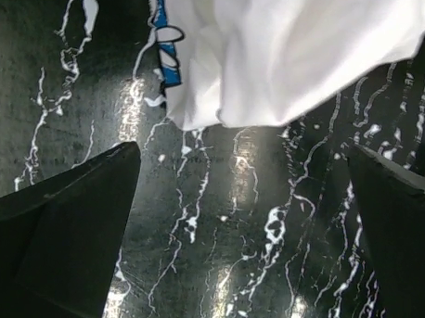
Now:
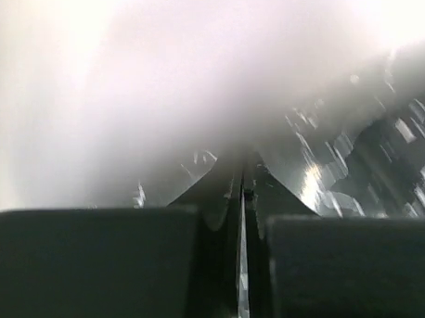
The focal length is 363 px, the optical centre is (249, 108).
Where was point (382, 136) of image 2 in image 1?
[325, 155]
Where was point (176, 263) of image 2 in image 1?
on the gripper
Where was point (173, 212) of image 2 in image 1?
on the gripper
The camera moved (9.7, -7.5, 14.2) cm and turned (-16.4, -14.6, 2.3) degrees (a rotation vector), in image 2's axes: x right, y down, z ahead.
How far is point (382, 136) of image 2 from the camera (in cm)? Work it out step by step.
Same point in image 1: (325, 155)
Lens distortion: small
Without the rotation = (325, 155) rotated by (16.4, 14.6, -2.3) degrees = (431, 44)
Disparity in y = 44 - 136 = -92 px
Pixels from centre = 44 - 108 = -64 px
Depth = (focal length * move down - pixels from centre * move ahead) / disparity = (363 * (-7.5) - (-64) * 14.2) / (-92) = (-2722.5 - (-908.8)) / (-92) = -1813.7 / (-92) = 19.7 cm
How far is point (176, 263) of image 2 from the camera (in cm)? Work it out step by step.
Same point in image 1: it moves with the camera, so can't triangulate
Depth by eye: about 3.4 cm
